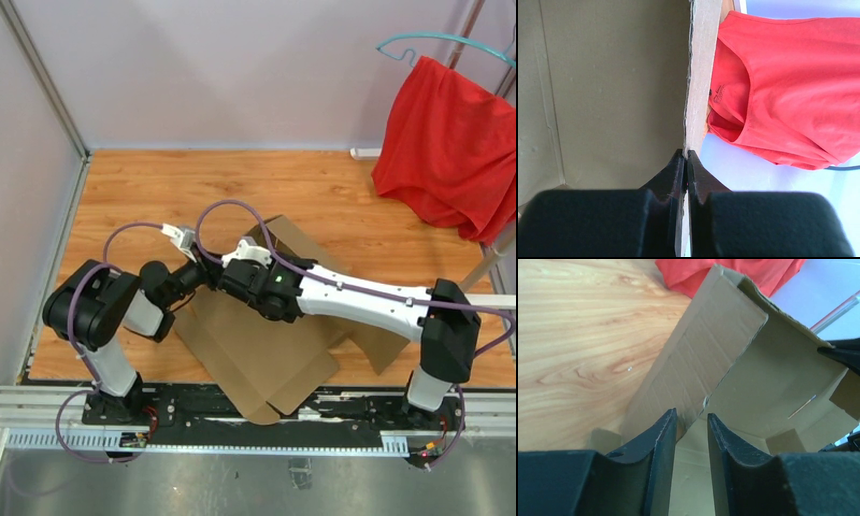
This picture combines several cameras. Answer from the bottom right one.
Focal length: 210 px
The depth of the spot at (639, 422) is 201 mm.
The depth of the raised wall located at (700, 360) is 150 mm.
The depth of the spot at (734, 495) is 62 mm.
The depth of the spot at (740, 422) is 346 mm.
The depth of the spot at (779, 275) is 561 mm.
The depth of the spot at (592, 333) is 297 mm.
